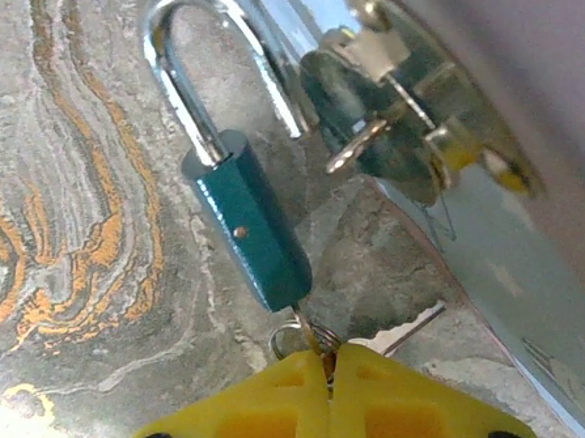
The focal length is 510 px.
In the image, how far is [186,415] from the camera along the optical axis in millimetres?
73

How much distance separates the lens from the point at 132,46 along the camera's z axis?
0.098 meters

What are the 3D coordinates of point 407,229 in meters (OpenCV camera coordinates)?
(0.023, 0.002, 0.100)

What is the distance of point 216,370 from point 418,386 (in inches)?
1.65

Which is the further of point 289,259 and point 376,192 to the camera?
point 376,192

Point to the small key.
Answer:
[310,339]

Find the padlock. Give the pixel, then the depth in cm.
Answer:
[250,239], 8.0 cm

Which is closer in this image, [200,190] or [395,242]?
[200,190]

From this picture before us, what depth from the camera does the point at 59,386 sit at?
101 mm

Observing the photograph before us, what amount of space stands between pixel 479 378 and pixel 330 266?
0.128 ft

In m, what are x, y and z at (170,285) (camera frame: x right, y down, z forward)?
(-0.023, 0.013, 0.101)

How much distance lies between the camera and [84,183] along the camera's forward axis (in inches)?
3.89

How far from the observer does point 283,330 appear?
102 millimetres

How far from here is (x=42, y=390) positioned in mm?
101

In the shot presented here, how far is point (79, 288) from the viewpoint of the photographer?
100 mm

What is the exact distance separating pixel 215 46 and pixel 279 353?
0.201ft

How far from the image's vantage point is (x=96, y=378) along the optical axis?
10.1 cm

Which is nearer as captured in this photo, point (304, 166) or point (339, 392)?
point (339, 392)

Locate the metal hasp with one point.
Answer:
(394, 122)

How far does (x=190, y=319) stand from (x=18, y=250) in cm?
3.4
